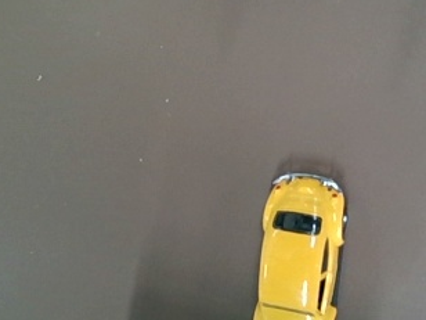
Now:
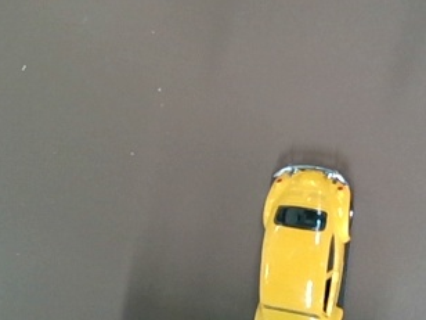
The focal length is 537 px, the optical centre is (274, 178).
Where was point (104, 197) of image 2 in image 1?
[114, 200]
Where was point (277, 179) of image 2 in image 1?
[276, 186]
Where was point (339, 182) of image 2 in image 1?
[334, 189]
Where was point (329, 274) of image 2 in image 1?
[324, 275]
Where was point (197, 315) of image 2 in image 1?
[200, 312]
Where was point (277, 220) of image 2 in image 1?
[275, 225]
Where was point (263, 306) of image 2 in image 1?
[262, 304]
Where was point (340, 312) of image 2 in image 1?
[334, 310]
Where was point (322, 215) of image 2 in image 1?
[318, 220]
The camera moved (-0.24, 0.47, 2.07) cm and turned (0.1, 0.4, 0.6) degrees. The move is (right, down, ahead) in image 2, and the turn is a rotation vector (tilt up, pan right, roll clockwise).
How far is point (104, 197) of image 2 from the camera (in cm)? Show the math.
Match in image 1: (114, 200)
Lens distortion: small
With the camera's turn undone = (114, 200) rotated by (-0.1, -0.4, -0.6) degrees = (110, 203)
Parallax in x = 110 − 104 = 6 px, too small to triangulate
Estimated depth ≈ 33.2 cm
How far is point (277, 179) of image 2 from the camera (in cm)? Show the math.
Match in image 1: (276, 186)
Lens distortion: small
With the camera's turn undone = (276, 186) rotated by (-0.1, -0.4, -0.6) degrees = (272, 187)
Parallax in y = 187 − 179 = 8 px, too small to triangulate
Estimated depth ≈ 28.9 cm
